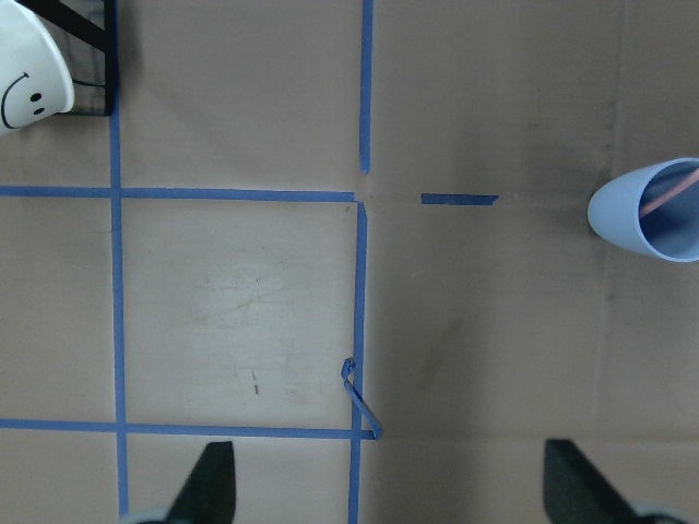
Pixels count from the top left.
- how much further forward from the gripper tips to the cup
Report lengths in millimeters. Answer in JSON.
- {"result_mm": 315}
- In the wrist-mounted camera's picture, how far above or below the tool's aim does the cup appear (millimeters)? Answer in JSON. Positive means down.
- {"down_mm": -71}
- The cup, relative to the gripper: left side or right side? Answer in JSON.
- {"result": "right"}
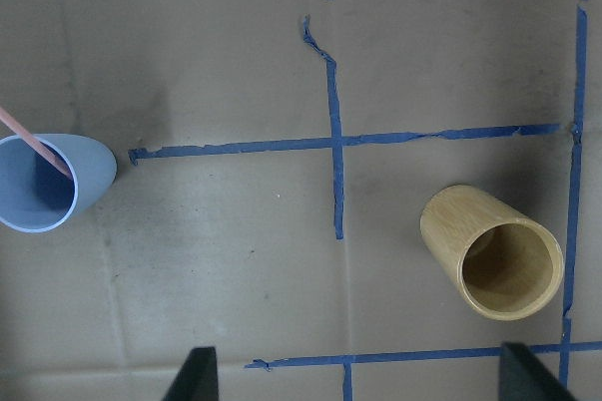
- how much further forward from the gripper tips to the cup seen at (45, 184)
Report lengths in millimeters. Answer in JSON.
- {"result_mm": 269}
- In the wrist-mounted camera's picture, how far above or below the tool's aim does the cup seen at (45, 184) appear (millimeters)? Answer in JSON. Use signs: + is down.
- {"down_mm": -38}
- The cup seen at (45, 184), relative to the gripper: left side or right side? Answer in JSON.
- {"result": "left"}
